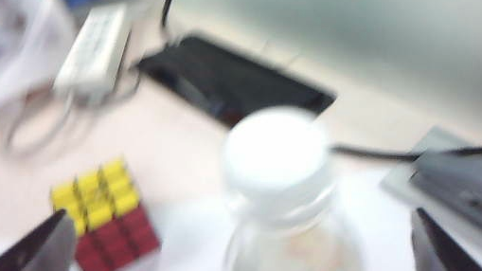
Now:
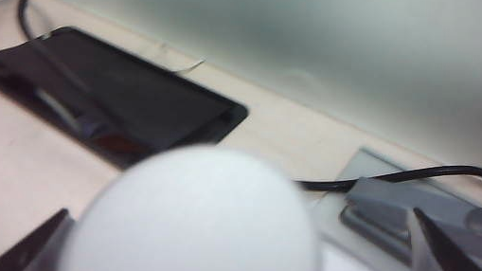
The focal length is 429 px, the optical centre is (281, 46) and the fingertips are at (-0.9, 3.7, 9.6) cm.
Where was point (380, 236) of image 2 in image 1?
[443, 194]
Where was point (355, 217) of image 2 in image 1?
[423, 180]
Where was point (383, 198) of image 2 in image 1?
[446, 165]
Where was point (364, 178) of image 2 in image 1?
[433, 151]
